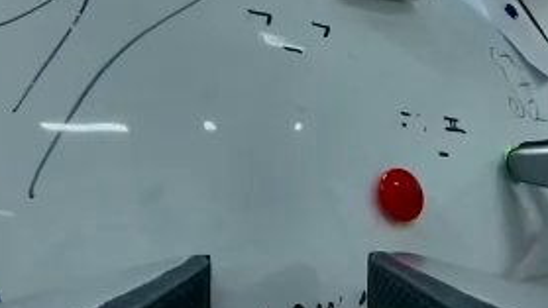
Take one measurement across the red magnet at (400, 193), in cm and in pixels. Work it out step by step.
Real size ≈ 2.8 cm
Edge pixels: (400, 169), (400, 220)
Size in pixels = 220 − 169 = 51 px
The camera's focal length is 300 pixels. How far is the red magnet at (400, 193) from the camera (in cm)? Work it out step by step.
Depth = focal length × real size / size in pixels = 300 × 2.8 / 51 = 16.5 cm
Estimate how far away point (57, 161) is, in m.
0.106
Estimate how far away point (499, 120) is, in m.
0.244
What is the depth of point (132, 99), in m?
0.132
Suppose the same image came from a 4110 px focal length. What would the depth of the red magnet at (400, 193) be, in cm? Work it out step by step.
Depth = focal length × real size / size in pixels = 4110 × 2.8 / 51 = 225.6 cm
